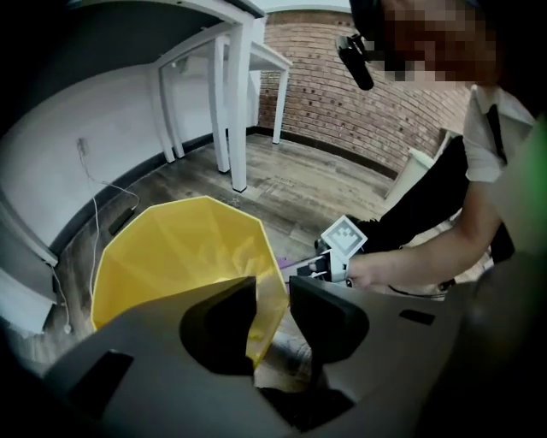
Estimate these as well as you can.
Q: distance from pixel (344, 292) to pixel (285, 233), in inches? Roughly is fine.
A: Somewhere around 17 inches.
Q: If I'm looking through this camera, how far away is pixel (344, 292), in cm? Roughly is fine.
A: 6 centimetres, roughly.
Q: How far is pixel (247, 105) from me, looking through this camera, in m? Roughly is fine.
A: The depth is 1.11 metres.
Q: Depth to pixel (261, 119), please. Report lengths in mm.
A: It's roughly 1299 millimetres from the lens.
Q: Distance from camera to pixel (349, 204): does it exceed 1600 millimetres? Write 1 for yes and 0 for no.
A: 0
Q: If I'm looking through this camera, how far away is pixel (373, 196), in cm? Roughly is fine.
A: It's roughly 77 centimetres from the lens.
